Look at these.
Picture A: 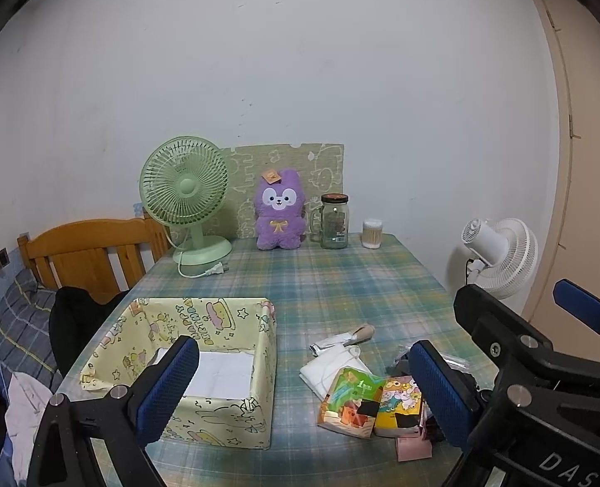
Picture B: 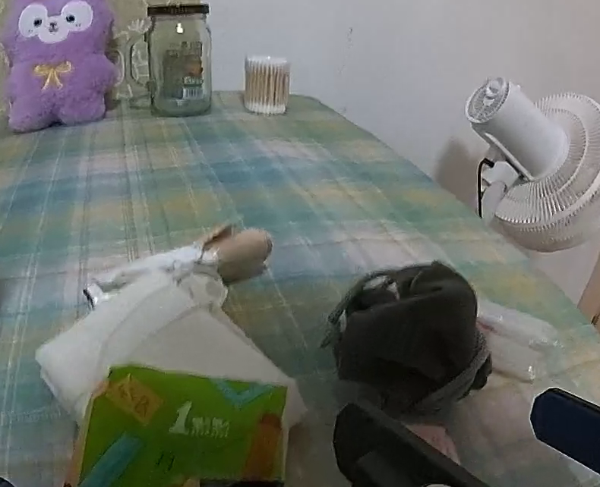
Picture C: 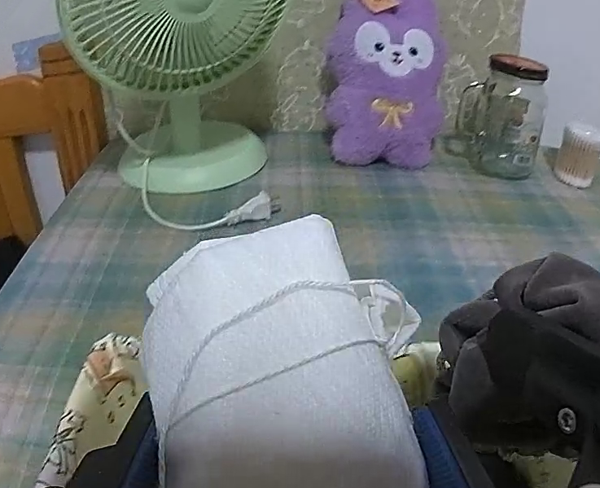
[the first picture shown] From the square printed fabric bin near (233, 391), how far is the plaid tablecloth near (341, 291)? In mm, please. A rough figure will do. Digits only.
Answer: 295
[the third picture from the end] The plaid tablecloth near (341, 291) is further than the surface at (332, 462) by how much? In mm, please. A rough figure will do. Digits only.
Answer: 312
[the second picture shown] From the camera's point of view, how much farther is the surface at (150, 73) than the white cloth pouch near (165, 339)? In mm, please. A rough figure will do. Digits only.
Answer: 354
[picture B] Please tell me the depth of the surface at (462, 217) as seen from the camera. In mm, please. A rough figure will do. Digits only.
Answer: 365
